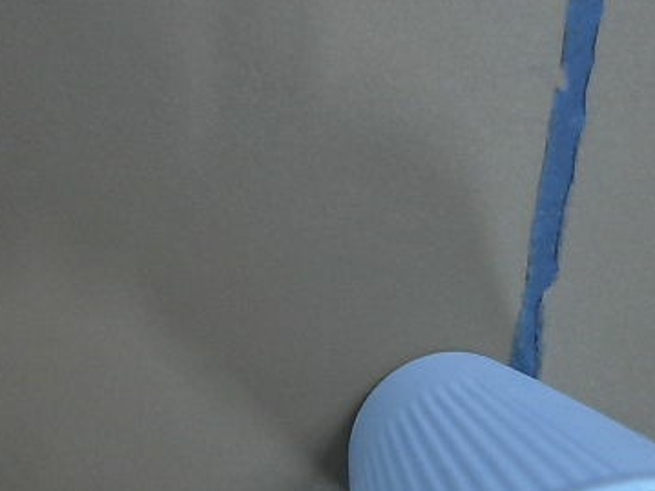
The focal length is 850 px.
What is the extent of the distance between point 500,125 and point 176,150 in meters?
0.086

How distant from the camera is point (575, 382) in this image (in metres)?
0.237

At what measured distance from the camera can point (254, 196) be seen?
0.728ft

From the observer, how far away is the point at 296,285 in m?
0.227

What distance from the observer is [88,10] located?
0.691 feet

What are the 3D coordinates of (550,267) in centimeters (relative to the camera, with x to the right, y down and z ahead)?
(6.1, 0.6, 23.2)

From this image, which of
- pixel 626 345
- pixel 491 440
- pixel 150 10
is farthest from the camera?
pixel 626 345

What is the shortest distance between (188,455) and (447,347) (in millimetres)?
76

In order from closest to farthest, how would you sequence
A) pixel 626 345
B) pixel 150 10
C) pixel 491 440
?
pixel 491 440 < pixel 150 10 < pixel 626 345

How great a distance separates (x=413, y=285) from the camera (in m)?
0.229

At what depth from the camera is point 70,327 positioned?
224 mm

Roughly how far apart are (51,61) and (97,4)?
0.018 metres

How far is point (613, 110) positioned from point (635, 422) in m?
0.088

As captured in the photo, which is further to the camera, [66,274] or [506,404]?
[66,274]

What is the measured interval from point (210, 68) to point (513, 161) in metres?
0.083

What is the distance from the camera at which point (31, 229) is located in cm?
21.9

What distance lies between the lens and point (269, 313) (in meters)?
0.227

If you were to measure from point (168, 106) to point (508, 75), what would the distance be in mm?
89

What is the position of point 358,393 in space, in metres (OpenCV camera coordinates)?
(0.008, 0.040, 0.233)

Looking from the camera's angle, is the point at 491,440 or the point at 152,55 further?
the point at 152,55

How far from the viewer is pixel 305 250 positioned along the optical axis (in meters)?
0.225

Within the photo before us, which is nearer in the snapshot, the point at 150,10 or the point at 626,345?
the point at 150,10

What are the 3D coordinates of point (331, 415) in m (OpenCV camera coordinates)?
(0.001, 0.046, 0.234)
